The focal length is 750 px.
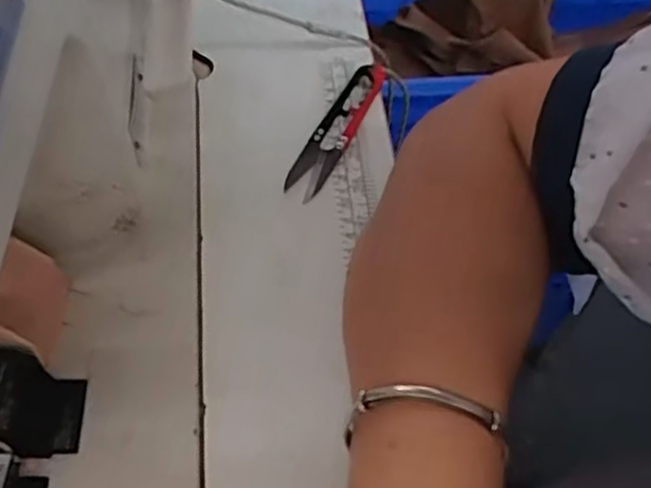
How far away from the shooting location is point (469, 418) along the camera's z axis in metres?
0.28

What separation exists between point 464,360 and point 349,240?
0.12 metres

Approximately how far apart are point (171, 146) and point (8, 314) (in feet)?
0.45

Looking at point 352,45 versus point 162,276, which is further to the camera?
point 352,45

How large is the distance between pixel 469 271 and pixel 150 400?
15.5 cm

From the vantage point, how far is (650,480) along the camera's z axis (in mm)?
493

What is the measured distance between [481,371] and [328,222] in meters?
0.14

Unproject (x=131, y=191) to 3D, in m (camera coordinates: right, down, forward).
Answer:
(-0.098, -0.026, 0.374)

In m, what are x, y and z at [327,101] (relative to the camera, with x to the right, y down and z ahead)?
(0.001, -0.087, 0.454)

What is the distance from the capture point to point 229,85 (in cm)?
47.0

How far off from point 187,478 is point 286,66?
268 millimetres

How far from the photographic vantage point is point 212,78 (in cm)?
46.4

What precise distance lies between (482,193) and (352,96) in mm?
153

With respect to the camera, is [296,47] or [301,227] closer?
[301,227]

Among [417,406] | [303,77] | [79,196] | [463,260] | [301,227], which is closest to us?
[417,406]

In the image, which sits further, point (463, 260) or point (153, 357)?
point (153, 357)

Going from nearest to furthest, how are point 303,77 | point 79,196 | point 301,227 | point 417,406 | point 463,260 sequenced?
point 417,406
point 463,260
point 79,196
point 301,227
point 303,77

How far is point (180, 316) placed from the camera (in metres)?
0.36

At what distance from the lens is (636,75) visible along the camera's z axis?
0.29 metres

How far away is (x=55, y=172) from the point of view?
334 mm

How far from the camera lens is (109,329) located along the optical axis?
36.0cm

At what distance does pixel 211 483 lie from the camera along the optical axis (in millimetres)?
320

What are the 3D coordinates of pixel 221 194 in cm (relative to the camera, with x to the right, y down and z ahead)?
(-5.6, -2.7, 40.5)
